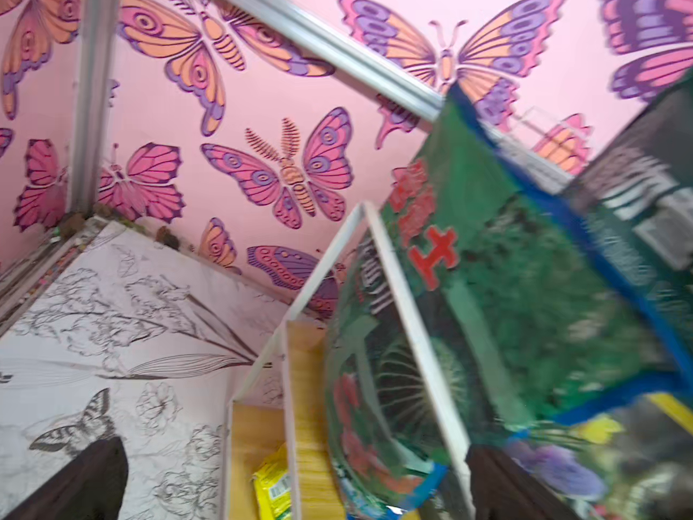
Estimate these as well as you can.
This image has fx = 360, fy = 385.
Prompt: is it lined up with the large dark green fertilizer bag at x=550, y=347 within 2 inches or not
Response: No.

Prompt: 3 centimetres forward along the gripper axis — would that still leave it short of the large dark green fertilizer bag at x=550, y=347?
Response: Yes.

